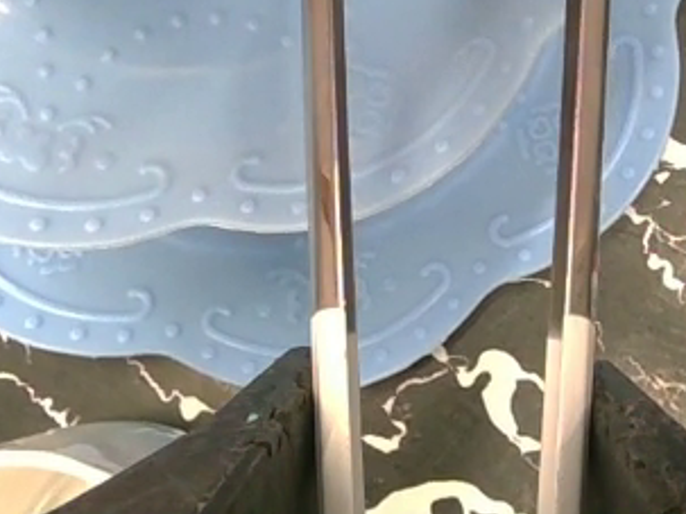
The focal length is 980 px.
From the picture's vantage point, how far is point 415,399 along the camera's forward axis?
29.1 cm

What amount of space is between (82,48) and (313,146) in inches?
3.31

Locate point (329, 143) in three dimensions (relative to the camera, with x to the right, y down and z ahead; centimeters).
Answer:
(-0.1, -1.5, 13.4)

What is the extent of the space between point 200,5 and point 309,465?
0.11 m

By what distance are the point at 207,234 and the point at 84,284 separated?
0.04 m

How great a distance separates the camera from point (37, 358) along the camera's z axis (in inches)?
11.97

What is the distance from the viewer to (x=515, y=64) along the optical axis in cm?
17.8

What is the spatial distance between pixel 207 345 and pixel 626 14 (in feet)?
0.50

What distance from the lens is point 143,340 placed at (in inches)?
11.17

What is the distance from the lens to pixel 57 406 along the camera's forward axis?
0.992 ft

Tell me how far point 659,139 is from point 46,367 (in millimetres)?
192

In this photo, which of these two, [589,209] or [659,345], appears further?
[659,345]

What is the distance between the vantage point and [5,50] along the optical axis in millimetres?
200

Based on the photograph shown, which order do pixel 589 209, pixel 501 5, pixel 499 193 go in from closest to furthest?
pixel 589 209 → pixel 501 5 → pixel 499 193

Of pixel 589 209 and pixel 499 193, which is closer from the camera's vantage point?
pixel 589 209

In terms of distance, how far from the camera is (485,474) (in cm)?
28.7

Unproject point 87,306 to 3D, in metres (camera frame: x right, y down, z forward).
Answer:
(-0.071, 0.014, 0.287)

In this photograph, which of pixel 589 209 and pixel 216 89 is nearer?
pixel 589 209

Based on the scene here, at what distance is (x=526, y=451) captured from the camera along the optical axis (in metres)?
0.29

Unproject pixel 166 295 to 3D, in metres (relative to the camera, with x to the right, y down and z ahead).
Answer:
(-0.049, 0.011, 0.289)

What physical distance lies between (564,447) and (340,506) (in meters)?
0.03

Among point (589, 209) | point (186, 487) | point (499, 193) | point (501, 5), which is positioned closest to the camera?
point (186, 487)

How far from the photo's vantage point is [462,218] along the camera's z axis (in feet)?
0.92
